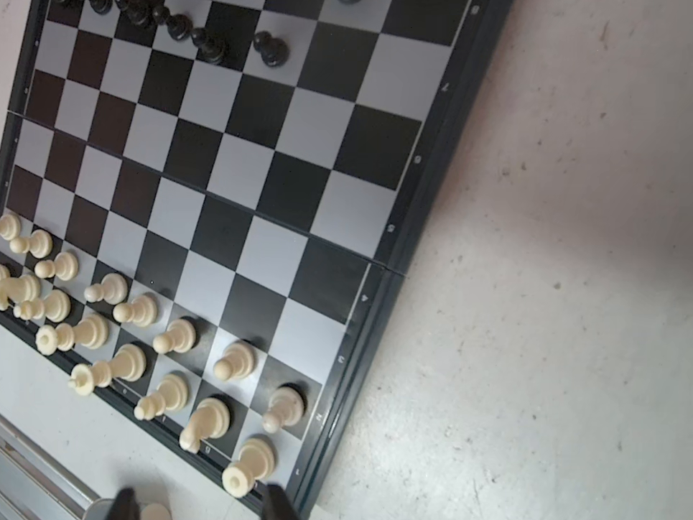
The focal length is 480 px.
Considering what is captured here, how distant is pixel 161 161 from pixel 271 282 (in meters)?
0.082

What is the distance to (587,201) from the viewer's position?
0.218 m

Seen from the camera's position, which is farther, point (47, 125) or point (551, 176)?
point (47, 125)

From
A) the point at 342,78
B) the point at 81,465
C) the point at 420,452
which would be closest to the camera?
the point at 342,78

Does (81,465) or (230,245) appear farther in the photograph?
(81,465)

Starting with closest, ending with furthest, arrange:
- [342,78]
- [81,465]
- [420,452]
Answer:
1. [342,78]
2. [420,452]
3. [81,465]

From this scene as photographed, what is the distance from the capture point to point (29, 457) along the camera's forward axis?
0.952ft

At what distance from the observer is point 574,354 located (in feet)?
0.730

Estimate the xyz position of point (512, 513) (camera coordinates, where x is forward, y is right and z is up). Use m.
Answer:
(0.231, 0.062, -0.096)

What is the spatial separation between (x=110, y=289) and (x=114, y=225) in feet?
0.110

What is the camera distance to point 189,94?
0.226 metres

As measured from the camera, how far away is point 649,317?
0.713 feet

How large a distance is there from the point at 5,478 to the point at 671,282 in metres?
0.383

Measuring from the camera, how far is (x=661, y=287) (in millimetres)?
216

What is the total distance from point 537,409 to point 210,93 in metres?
0.188

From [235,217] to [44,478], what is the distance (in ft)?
0.748

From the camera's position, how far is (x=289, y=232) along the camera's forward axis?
0.221m

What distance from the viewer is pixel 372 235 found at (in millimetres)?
213

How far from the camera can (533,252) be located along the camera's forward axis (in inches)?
8.75

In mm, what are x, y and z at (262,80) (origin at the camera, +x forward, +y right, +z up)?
(219, -39, 78)

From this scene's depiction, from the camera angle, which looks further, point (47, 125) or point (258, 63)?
point (47, 125)

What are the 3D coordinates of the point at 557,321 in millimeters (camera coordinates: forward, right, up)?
(223, 76, -22)

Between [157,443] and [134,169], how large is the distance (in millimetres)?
149
